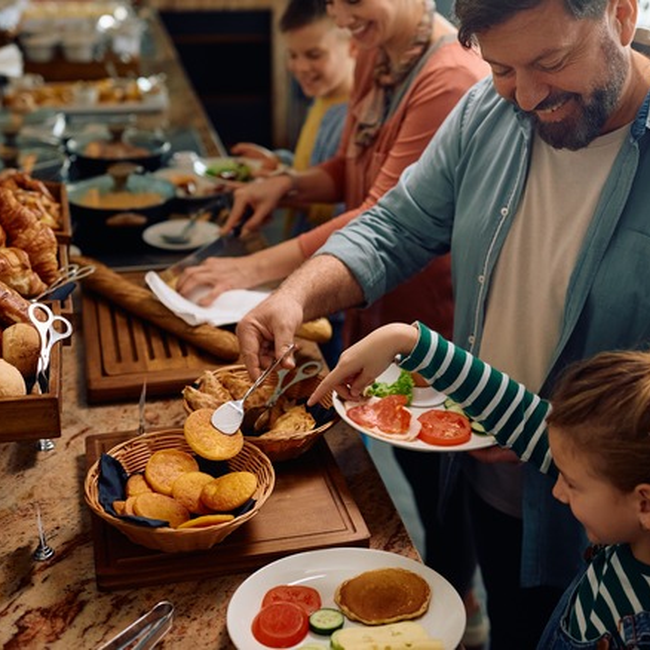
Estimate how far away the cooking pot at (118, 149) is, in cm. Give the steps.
Opposite edges: (68, 155), (170, 142)
True size across the line of sight ~ 32.7 cm
Apparent size = sqrt((170 - 68)**2 + (155 - 142)**2) = 103 px
Focal length ~ 990 px
Depth = focal length * true size / apparent size = 990 * 32.7 / 103 = 314.3 cm
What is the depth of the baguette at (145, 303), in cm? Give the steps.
Opposite edges: (73, 262), (238, 351)
True size across the line of sight ~ 39.8 cm
Apparent size = sqrt((238 - 73)**2 + (351 - 262)**2) = 187 px
Depth = focal length * true size / apparent size = 990 * 39.8 / 187 = 210.7 cm
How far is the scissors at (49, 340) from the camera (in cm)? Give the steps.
Opposite edges: (34, 300), (43, 394)
True size across the line of sight ~ 14.1 cm
Apparent size = sqrt((43 - 34)**2 + (394 - 300)**2) = 94 px
Depth = focal length * true size / apparent size = 990 * 14.1 / 94 = 148.5 cm
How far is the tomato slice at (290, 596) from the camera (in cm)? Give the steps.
Opposite edges: (263, 597), (322, 605)
True size across the line of sight ~ 7.8 cm
Apparent size = sqrt((322 - 263)**2 + (605 - 597)**2) = 60 px
Depth = focal length * true size / apparent size = 990 * 7.8 / 60 = 128.7 cm
